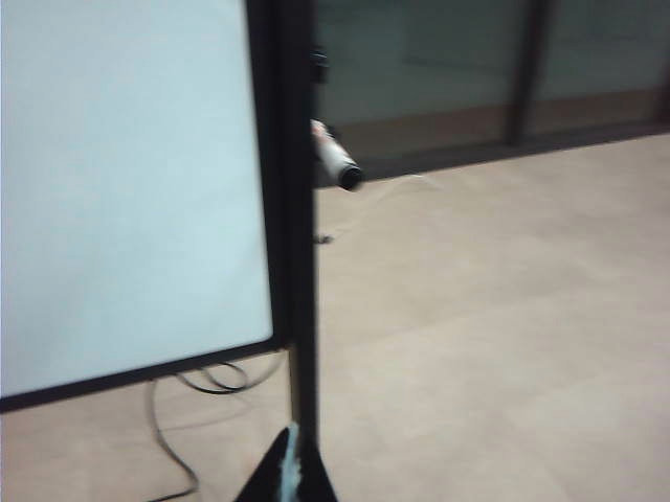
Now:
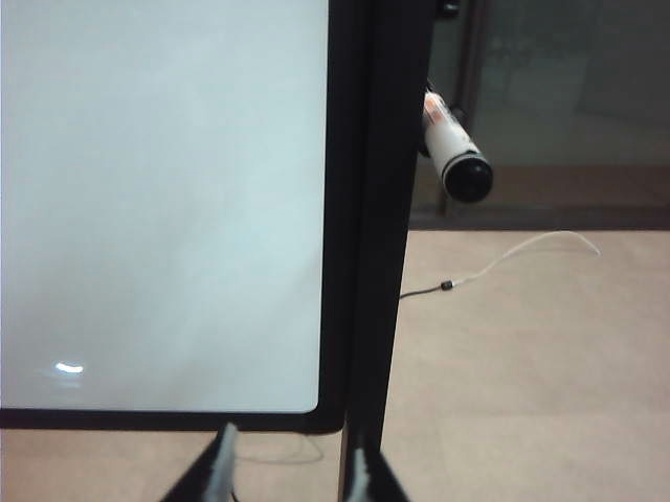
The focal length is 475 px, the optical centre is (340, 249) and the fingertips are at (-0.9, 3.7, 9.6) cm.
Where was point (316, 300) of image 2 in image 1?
[260, 267]
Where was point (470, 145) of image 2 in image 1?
[348, 159]
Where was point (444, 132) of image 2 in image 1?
[329, 150]
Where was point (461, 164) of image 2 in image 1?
[347, 173]
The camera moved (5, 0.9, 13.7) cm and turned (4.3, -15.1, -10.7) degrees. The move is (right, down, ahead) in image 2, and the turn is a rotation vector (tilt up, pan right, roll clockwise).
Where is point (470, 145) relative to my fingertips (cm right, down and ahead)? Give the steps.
Match in image 1: (348, 159)
Lens distortion: small
Corrected for the turn = (348, 159) rotated by (-4.3, 15.1, 10.7) degrees = (489, 207)
Shift in y = 207 - 145 = 62 px
Pixels from centre = 207 - 249 = -42 px
Depth = (focal length * move down - pixels from centre * move ahead) / shift = (475 * 0.9 - (-42) * 13.7) / 62 = (427.5 - (-575.4)) / 62 = 1002.9 / 62 = 16.2 cm
Right of the camera = (x - centre x) * depth / focal length = (470 - 340) * 16.2 / 475 = 4.4 cm
Down from the camera = (y - centre y) * depth / focal length = (145 - 249) * 16.2 / 475 = -3.5 cm
From the fingertips = (right, down, depth) - fingertips = (4.4, -3.5, 16.2) - (-0.9, 3.7, 9.6) = (5.3, -7.2, 6.6) cm
Between the fingers? no
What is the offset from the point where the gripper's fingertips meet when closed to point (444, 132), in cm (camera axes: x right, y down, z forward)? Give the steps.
Match in image 1: (329, 150)
Lens distortion: small
Corrected for the turn = (329, 150) rotated by (-4.3, 15.1, 10.7) degrees = (471, 196)
Shift in y = 196 - 132 = 64 px
Pixels from centre = 196 - 249 = -53 px
Depth = (focal length * move down - pixels from centre * move ahead) / shift = (475 * 0.9 - (-53) * 13.7) / 64 = (427.5 - (-726.1)) / 64 = 1153.6 / 64 = 18.0 cm
Right of the camera = (x - centre x) * depth / focal length = (444 - 340) * 18.0 / 475 = 3.9 cm
Down from the camera = (y - centre y) * depth / focal length = (132 - 249) * 18.0 / 475 = -4.4 cm
From the fingertips = (right, down, depth) - fingertips = (3.9, -4.4, 18.0) - (-0.9, 3.7, 9.6) = (4.8, -8.1, 8.4) cm
Between the fingers? no
